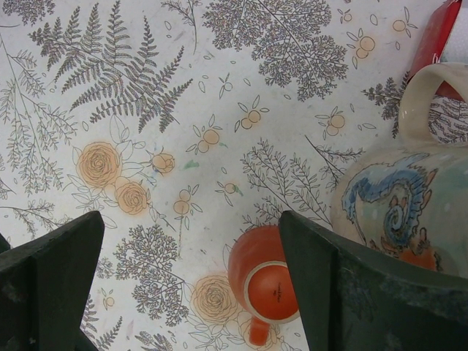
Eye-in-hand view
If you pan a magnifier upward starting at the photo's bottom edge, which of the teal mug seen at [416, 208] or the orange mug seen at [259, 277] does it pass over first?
The orange mug.

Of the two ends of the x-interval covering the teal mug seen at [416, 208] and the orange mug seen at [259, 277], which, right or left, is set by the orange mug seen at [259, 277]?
Left.

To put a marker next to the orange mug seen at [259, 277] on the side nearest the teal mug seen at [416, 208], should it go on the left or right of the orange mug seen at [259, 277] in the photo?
Right.

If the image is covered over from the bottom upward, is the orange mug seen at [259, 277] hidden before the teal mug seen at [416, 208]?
Yes.

